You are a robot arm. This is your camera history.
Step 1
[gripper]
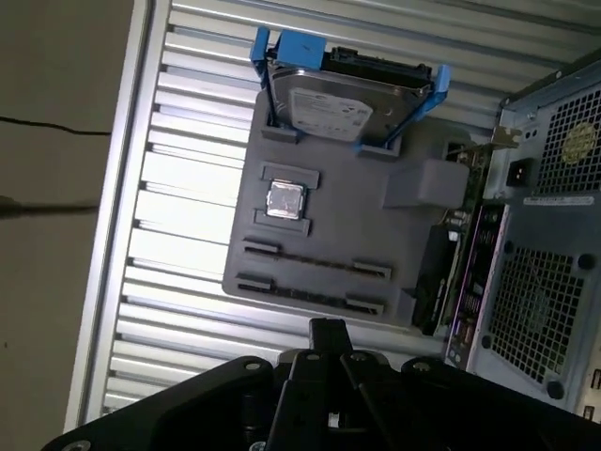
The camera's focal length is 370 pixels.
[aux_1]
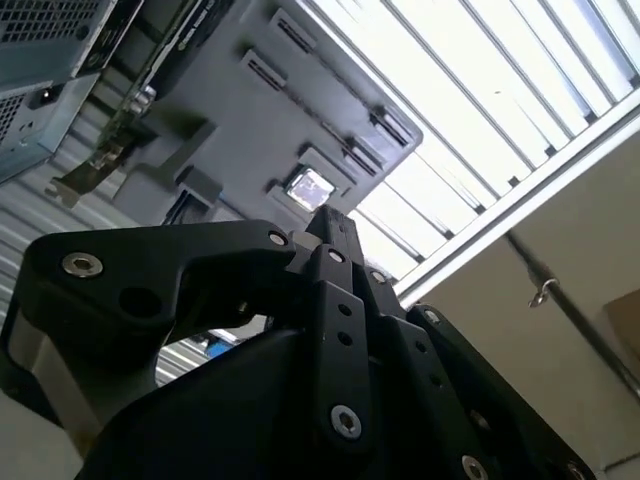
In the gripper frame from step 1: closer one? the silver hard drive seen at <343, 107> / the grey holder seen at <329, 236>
The silver hard drive
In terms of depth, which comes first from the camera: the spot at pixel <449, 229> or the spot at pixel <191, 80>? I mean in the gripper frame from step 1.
The spot at pixel <449, 229>
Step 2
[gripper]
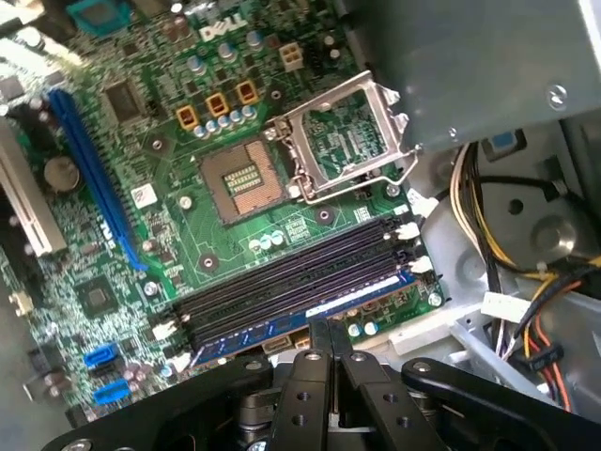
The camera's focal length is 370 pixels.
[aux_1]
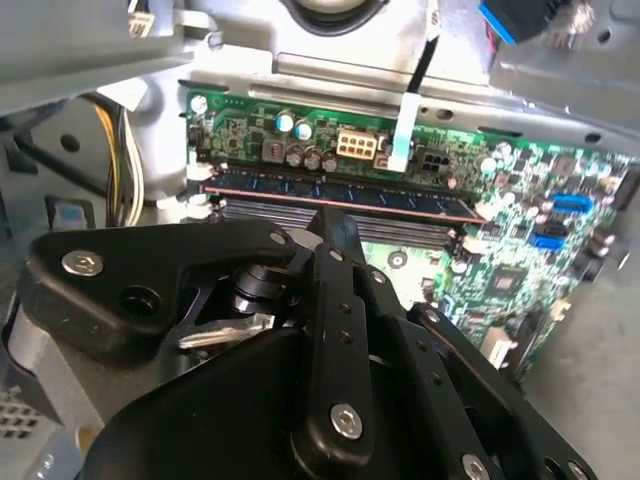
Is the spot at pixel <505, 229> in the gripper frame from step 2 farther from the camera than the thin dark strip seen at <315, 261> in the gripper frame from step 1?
No
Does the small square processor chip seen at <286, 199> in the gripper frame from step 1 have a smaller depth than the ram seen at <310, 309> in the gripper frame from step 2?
No
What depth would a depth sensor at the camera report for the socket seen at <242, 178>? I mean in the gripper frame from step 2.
Approximately 219 mm
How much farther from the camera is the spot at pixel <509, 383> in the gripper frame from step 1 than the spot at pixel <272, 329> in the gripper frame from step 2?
66 mm
